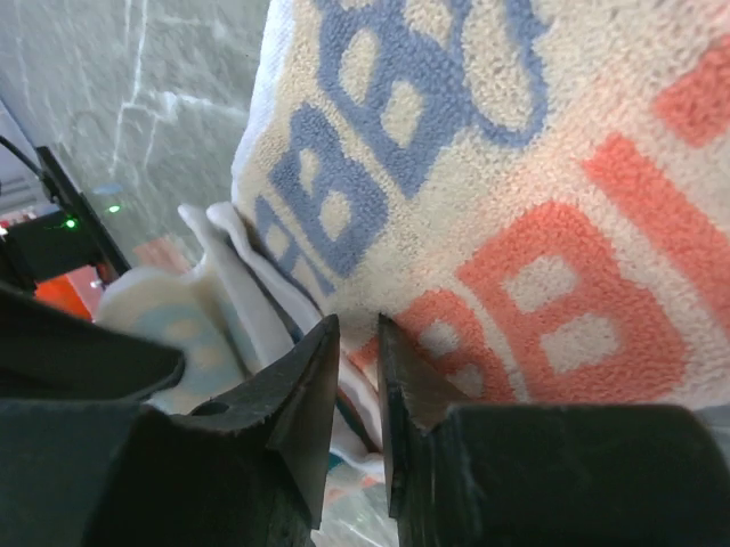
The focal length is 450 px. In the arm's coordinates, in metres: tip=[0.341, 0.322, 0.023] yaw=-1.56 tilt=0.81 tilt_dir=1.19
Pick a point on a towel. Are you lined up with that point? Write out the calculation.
Towel: at (495, 176)
Where the gripper would land if lowered straight down: (361, 324)
Error right in the picture: about 0.040 m
Error up in the picture: about 0.064 m
Picture right, in the arm's axes = (cos(yaw), sin(yaw)) = (cos(-1.56), sin(-1.56)) = (0.011, -1.000)
Picture up, in the arm's axes = (-sin(yaw), cos(yaw)) = (1.000, 0.011)
Move = error right * picture right + error up * picture up = 0.040 * (0.011, -1.000) + 0.064 * (1.000, 0.011) = (0.064, -0.039) m
New position = tip + move = (0.341, 0.322) + (0.064, -0.039) = (0.405, 0.283) m
Distance to move = sqrt(0.064^2 + (-0.039)^2) = 0.075 m
Lined up (within 0.02 m)? 0.075 >= 0.02, so no
